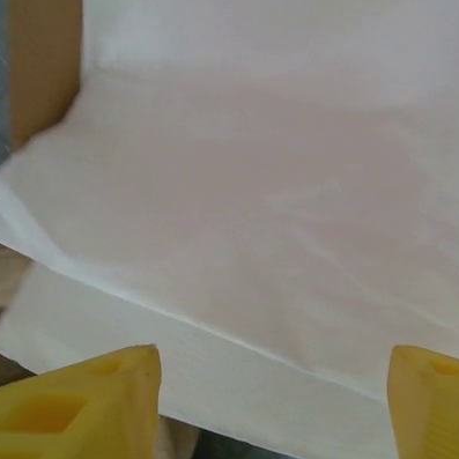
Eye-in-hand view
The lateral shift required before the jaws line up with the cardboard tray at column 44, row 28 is 0.083 m to the left.
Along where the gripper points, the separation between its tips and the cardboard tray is 0.103 m.
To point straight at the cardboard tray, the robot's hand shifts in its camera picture up.
